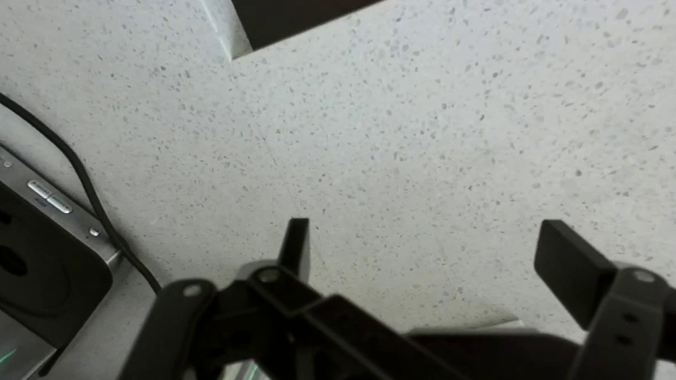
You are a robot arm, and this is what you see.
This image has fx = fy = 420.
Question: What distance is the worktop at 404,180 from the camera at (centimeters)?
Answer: 28.9 cm.

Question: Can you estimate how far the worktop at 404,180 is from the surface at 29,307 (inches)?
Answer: 15.6 in.

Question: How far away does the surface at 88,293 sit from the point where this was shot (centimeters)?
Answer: 38.7 cm.

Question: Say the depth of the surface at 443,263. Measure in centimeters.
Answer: 31.5 cm.

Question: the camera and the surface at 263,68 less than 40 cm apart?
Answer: Yep.

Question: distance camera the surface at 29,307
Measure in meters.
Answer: 0.424 m.

